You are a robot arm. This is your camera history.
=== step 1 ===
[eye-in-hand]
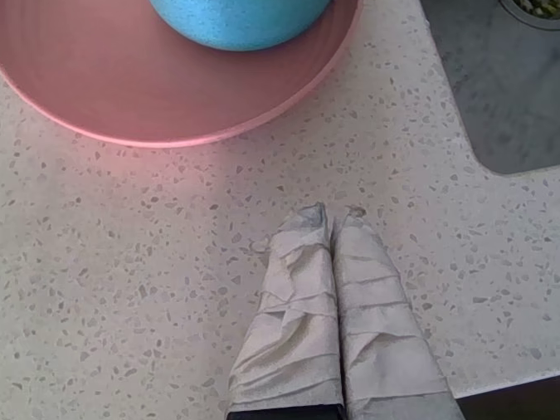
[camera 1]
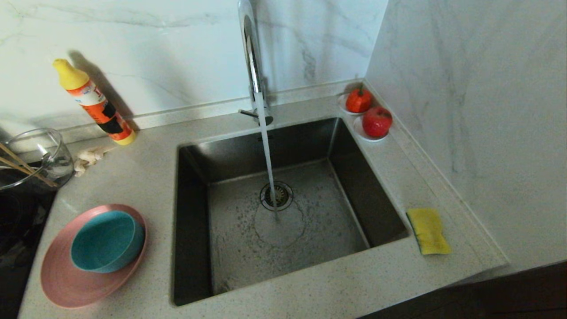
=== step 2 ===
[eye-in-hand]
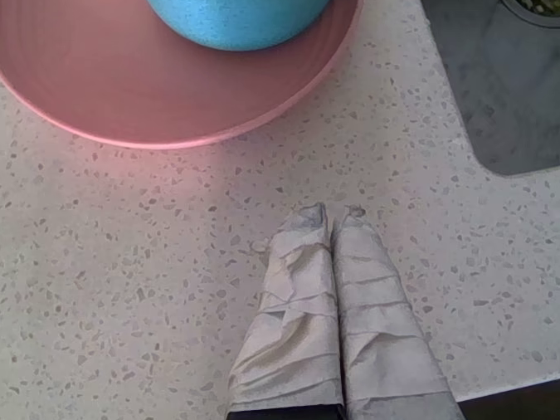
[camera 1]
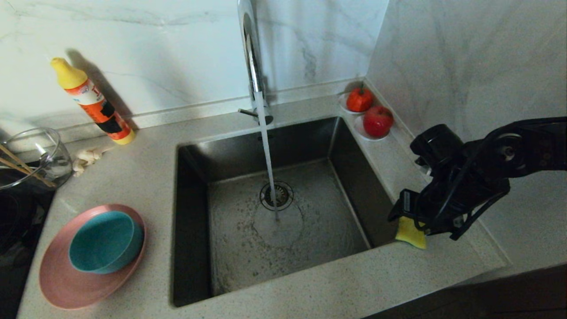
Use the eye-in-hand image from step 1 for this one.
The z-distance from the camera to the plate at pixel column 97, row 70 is 12 inches.
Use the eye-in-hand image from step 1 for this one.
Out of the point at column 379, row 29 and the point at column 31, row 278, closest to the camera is the point at column 31, row 278.
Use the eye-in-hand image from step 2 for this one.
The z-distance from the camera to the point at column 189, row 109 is 11 inches.
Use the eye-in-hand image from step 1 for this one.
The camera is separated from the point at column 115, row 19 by 12 inches.
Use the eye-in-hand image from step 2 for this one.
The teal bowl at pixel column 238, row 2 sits 10 inches from the camera.
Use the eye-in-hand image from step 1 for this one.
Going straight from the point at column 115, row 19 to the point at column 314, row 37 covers 4 inches.
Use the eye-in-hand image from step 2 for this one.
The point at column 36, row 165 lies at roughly 11 inches from the camera.
